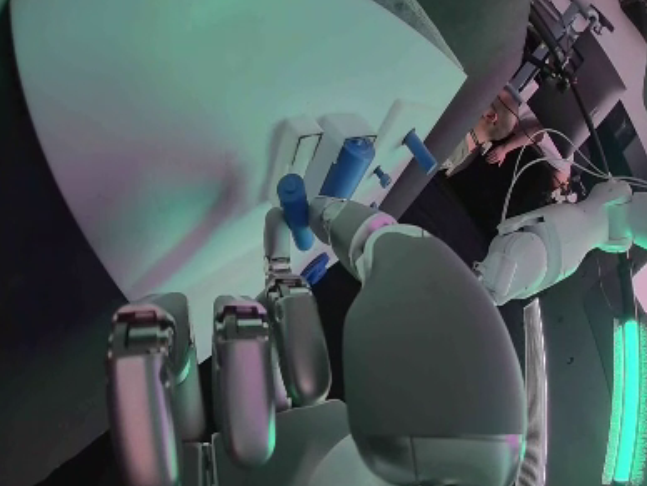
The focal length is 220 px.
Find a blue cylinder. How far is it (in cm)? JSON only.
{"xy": [347, 172], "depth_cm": 14.9}
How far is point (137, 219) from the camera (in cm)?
8.4
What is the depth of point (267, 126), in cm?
10.8
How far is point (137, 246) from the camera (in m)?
0.09
